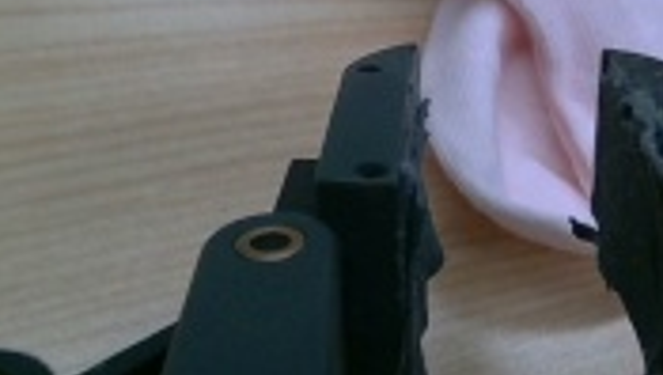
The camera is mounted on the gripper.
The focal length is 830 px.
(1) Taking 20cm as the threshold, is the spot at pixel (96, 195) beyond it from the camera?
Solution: No.
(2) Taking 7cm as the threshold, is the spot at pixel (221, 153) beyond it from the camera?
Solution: Yes.
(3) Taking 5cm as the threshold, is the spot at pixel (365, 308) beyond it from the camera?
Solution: Yes.
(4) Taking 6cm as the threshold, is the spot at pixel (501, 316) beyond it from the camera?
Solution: Yes.
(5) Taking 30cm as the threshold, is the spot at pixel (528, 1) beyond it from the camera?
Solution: No.
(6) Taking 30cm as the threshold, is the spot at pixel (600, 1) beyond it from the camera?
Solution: No.
